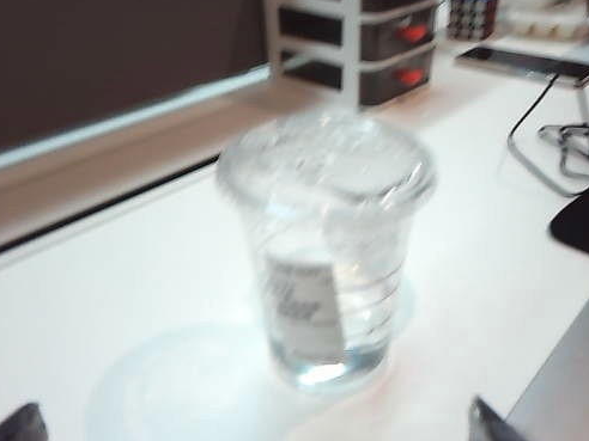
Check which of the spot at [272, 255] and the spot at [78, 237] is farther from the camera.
spot at [78, 237]

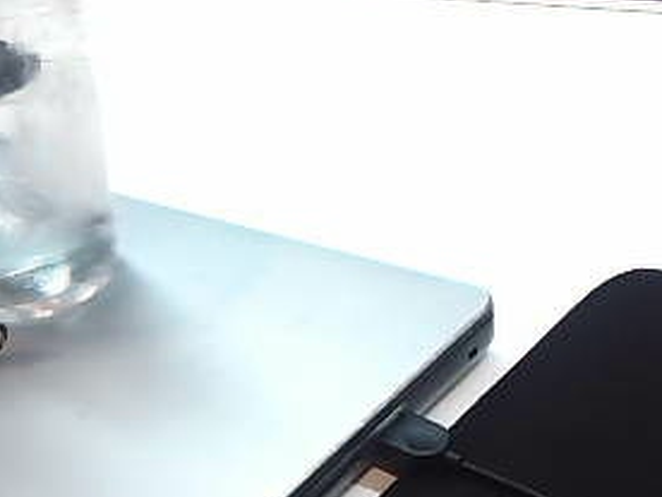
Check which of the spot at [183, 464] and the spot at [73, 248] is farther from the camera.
spot at [73, 248]

